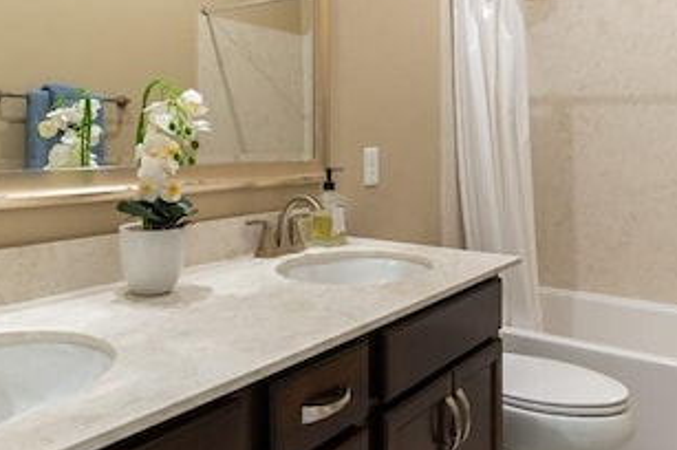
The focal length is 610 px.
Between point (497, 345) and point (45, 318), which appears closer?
point (45, 318)

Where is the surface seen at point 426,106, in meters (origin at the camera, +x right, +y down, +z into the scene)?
(0.32, -0.44, 2.24)

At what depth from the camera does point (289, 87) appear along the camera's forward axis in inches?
65.8

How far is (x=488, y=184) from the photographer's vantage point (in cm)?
233

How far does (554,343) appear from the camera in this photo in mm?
2266

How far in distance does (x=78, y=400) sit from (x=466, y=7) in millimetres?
2039

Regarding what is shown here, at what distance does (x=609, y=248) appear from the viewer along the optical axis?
2838mm

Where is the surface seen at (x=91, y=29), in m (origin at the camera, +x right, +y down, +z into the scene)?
(-0.50, -0.40, 1.17)

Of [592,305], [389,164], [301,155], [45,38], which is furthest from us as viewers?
[592,305]

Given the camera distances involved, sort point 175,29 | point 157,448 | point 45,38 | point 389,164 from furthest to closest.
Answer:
point 389,164 > point 175,29 > point 45,38 > point 157,448

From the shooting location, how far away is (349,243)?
1.78 m

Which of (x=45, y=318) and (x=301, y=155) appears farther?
(x=301, y=155)

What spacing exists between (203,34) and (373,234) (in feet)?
2.94

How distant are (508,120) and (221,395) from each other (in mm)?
1806

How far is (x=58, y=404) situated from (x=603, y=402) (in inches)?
58.4

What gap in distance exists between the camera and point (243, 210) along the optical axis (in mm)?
1566

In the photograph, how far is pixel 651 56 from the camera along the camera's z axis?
263 cm

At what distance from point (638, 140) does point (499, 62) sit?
849 millimetres

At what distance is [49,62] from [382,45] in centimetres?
116

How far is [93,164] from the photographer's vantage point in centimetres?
119

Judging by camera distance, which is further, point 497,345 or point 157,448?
point 497,345

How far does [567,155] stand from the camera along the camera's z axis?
9.50 ft

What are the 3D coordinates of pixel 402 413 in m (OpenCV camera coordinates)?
(0.11, 0.32, 1.16)
